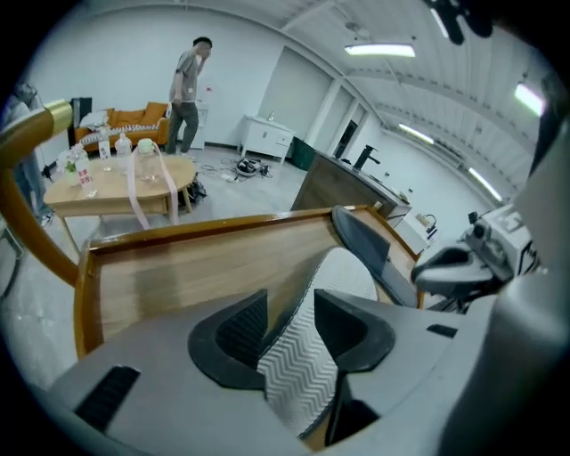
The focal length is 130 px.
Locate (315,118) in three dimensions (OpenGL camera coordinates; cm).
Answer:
(70.9, 277.3, -288.6)

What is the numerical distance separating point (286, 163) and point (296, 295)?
3300 millimetres

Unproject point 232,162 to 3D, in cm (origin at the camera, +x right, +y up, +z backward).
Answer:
(-89.6, 103.0, -198.6)

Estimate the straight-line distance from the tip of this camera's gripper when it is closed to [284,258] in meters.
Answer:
0.06

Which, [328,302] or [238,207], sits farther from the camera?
[238,207]

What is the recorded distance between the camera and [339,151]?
4.19m

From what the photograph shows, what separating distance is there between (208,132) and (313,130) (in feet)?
8.11

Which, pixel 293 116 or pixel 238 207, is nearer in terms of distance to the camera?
pixel 238 207

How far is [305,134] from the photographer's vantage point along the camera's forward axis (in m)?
3.16

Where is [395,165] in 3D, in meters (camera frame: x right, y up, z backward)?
(3.854, 2.172, -3.827)

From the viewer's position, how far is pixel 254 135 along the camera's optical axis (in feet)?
7.18

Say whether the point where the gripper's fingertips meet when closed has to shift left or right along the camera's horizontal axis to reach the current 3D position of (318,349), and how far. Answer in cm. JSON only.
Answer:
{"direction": "right", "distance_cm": 1.9}

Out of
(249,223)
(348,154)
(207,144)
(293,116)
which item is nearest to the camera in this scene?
(249,223)

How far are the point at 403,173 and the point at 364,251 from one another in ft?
18.13

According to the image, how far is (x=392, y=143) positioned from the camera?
374.2cm

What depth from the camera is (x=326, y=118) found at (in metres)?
3.01

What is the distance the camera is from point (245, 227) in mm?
173

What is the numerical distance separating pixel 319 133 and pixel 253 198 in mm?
3183

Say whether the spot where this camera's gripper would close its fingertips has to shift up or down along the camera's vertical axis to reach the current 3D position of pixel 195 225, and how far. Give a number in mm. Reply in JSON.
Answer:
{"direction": "up", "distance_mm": 53}

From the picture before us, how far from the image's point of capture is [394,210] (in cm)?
41.1

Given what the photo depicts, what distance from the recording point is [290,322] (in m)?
0.10

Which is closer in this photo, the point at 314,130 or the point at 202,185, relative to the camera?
the point at 202,185

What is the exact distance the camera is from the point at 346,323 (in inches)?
2.52

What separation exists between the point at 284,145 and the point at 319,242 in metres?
2.95

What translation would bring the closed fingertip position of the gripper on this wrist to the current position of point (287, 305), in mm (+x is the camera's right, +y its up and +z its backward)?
(-9, -31, -19)

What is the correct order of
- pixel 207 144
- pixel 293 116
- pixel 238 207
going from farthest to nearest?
pixel 293 116, pixel 207 144, pixel 238 207

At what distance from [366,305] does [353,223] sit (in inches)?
8.59
